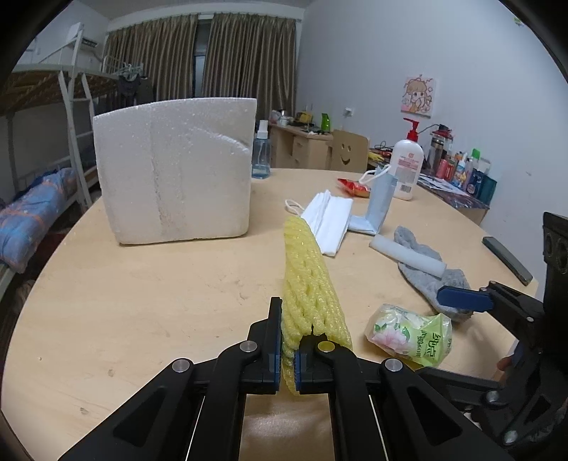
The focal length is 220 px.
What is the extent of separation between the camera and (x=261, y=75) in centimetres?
263.0

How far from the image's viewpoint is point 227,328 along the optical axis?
15.5cm

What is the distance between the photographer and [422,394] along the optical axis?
0.161ft

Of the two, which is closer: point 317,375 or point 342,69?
point 317,375

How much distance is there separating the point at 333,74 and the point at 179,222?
2.664 m

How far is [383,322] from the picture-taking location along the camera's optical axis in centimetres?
13.4

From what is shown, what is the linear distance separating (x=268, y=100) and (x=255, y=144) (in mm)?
3288

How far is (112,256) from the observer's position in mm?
199

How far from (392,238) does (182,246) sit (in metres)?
0.287

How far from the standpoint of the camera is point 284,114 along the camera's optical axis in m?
2.748

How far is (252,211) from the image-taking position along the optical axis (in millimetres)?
319

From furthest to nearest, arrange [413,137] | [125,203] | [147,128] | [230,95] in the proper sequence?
1. [230,95]
2. [413,137]
3. [125,203]
4. [147,128]

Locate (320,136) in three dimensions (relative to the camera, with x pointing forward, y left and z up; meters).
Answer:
(1.553, -0.280, 0.870)

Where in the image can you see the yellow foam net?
(308, 280)

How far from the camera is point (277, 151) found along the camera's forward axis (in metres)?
2.366

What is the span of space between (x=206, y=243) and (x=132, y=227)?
9.4 centimetres

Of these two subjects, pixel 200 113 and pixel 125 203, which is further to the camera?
pixel 125 203

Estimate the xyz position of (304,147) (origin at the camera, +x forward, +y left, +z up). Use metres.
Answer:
(1.653, -0.157, 0.809)
